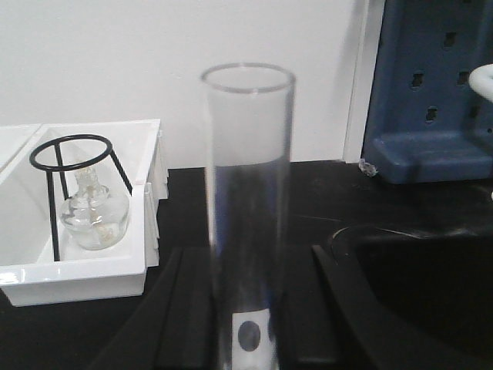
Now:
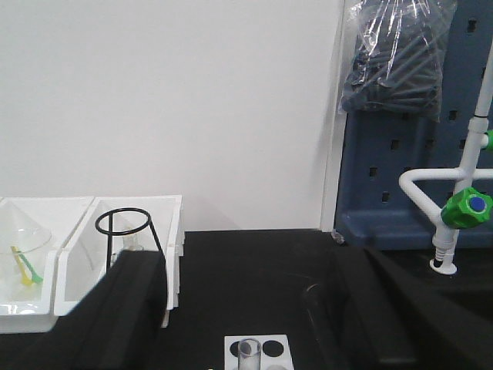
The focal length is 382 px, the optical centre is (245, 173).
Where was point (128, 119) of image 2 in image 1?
[78, 13]
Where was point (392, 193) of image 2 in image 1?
[440, 109]
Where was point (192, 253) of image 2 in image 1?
[179, 196]
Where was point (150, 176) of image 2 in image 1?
[118, 95]
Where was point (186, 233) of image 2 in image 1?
[170, 170]
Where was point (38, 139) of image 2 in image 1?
out of view
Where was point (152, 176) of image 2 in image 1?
[121, 96]
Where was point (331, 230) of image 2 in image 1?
[358, 160]
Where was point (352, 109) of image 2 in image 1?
out of view
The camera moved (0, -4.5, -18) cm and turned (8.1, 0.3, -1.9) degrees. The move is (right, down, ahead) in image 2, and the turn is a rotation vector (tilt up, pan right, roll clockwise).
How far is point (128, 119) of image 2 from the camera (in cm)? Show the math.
Same point in image 1: (78, 13)
Lens distortion: small
With the camera's turn undone = (78, 13) rotated by (-8.1, -0.3, 1.9) degrees = (88, 68)
Parallax in y = 68 - 119 = -51 px
Pixels from centre = 68 - 173 = -105 px
Depth = (focal length × move down - pixels from centre × move ahead) / parallax = (382 × (-4.5) - (-105) × (-18)) / (-51) = (-1719 - 1890) / (-51) = -3609 / (-51) = 70.8 cm
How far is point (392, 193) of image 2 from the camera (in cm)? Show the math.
Same point in image 1: (440, 109)
Lens distortion: small
With the camera's turn undone = (440, 109) rotated by (-8.1, -0.3, 1.9) degrees = (436, 170)
Parallax in x = 436 - 392 = 44 px
Pixels from centre = 436 - 245 = 191 px
Depth = (focal length × move right - pixels from centre × move ahead) / parallax = (382 × 0 - 191 × (-18)) / 44 = (0 - (-3438)) / 44 = 3438 / 44 = 78.1 cm
